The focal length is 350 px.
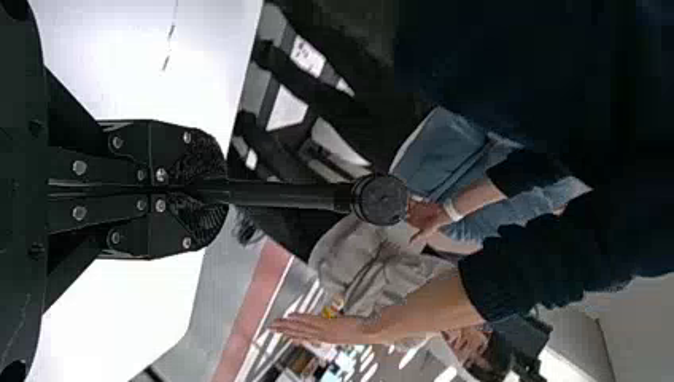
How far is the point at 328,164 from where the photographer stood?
2728 mm

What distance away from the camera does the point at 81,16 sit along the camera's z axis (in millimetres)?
304

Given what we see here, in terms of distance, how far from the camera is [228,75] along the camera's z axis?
19.49 inches

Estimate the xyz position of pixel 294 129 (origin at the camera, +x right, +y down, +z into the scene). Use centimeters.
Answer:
(-29.9, -42.3, 244.4)

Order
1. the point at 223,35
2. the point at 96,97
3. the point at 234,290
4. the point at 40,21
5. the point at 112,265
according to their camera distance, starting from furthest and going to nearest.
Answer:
the point at 234,290
the point at 112,265
the point at 223,35
the point at 96,97
the point at 40,21

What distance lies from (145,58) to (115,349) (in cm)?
59.3

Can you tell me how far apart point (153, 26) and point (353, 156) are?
216.0cm

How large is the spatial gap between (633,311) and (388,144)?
260.7cm

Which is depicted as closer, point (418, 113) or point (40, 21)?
point (40, 21)

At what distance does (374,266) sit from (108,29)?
1193 mm

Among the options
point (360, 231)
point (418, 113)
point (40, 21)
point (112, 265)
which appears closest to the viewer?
point (40, 21)

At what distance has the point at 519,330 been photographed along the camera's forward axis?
1.65 m

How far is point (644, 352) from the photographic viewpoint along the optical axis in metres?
2.23

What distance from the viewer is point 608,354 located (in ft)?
8.10

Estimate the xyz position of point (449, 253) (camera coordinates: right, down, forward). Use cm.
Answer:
(58.8, 33.9, 181.2)

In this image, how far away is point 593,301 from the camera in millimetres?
3027

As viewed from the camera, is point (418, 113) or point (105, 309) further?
point (418, 113)

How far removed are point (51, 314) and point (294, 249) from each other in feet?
3.32

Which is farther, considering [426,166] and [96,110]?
[426,166]

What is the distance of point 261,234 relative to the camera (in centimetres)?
291.3

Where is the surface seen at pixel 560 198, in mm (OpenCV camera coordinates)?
(744, 29, 1142)

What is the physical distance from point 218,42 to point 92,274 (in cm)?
38.0

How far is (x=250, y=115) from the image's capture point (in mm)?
1668
